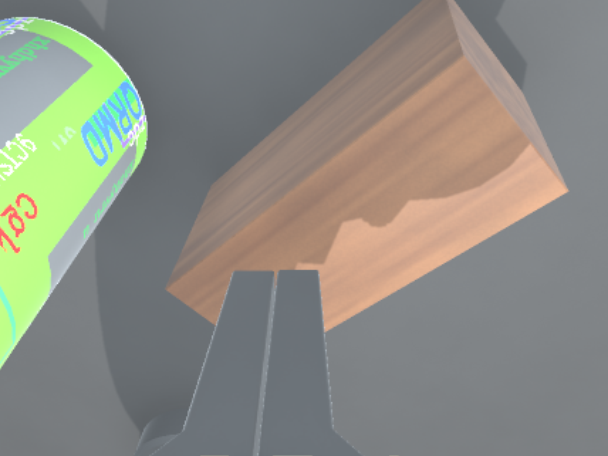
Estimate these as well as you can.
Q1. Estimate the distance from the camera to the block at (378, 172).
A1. 140 millimeters.

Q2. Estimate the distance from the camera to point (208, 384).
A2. 97 millimeters.

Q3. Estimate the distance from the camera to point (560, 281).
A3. 231 millimeters.

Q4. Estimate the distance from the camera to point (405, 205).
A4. 144 millimeters.

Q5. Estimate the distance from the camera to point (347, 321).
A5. 260 millimeters.

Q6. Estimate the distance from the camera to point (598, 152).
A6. 195 millimeters.

